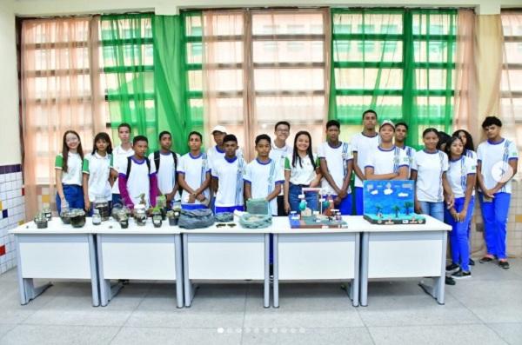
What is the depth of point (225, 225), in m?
2.99
